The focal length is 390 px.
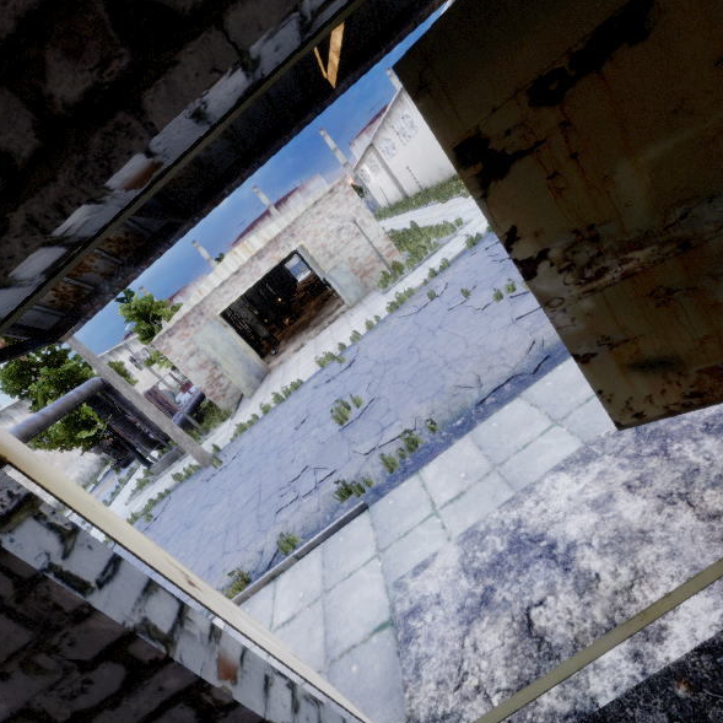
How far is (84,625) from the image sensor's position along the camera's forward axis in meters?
1.86

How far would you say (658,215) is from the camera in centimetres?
286

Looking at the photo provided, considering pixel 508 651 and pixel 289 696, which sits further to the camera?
pixel 508 651

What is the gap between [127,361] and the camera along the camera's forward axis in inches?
2175

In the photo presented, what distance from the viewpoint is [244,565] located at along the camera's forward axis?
743 centimetres

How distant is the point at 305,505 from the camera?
780 cm

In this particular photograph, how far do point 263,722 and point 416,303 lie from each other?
12.0 m

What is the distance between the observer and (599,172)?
2819 mm

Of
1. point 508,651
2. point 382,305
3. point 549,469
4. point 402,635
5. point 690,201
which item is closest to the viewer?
point 690,201

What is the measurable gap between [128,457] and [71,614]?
106 ft

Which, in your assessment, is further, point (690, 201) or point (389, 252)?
point (389, 252)

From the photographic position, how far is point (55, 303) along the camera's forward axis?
2967mm

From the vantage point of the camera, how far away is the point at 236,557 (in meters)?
7.96

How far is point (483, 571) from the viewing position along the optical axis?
4.05 metres

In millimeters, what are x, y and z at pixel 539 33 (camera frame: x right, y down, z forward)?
(1125, -2071, 2508)

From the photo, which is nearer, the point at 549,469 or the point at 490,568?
the point at 490,568

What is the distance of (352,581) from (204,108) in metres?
5.58

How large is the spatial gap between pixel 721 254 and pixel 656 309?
0.54 metres

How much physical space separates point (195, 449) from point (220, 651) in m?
13.4

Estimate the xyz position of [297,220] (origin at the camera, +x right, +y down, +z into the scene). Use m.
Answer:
(-3.08, -6.79, 18.98)

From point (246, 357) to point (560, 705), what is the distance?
18761 mm

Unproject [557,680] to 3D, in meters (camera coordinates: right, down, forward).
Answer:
(1.38, 2.24, 2.75)

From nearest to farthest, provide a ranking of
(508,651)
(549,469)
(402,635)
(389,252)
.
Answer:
(508,651) < (402,635) < (549,469) < (389,252)
